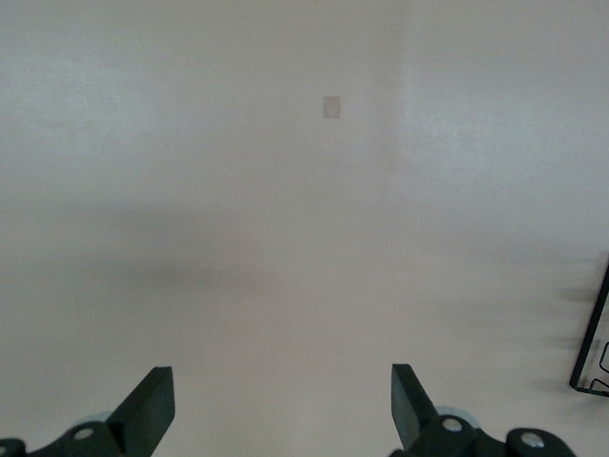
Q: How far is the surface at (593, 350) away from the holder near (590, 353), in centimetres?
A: ~0.6 cm
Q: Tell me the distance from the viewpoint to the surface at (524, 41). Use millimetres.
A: 493 mm.
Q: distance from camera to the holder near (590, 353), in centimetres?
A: Close to 58.1 cm.
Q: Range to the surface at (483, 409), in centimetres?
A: It's roughly 59.3 cm from the lens.
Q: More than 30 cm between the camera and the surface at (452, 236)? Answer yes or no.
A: yes
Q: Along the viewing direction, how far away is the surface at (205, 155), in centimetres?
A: Around 51.7 cm.
